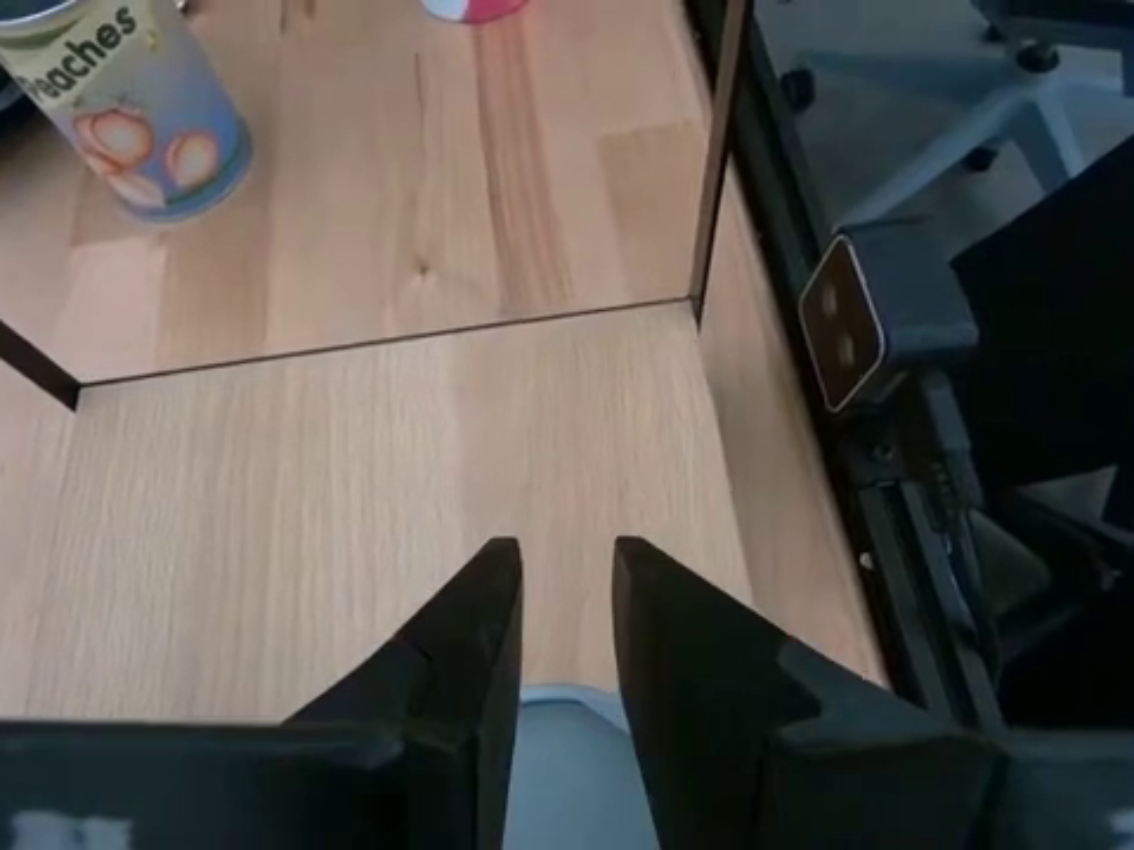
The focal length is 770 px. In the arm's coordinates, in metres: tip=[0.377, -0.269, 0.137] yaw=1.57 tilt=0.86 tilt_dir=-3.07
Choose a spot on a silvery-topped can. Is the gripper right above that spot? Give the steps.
Silvery-topped can: at (102, 57)
Going straight down, the gripper lands at: (568, 687)
Offset right in the image: about -0.149 m
Offset up in the image: about 0.208 m
Image right, in the arm's axes = (cos(yaw), sin(yaw)) = (cos(1.57), sin(1.57)) = (0.001, 1.000)
Image up, in the arm's axes = (-sin(yaw), cos(yaw)) = (-1.000, 0.001)
Move = offset right * image right + offset up * image up = -0.149 * (0.001, 1.000) + 0.208 * (-1.000, 0.001) = (-0.208, -0.149) m
New position = tip + move = (0.377, -0.269) + (-0.208, -0.149) = (0.169, -0.418) m
Length of the move = sqrt((-0.208)^2 + (-0.149)^2) = 0.256 m
Lined up (within 0.02 m)? 0.256 >= 0.02, so no
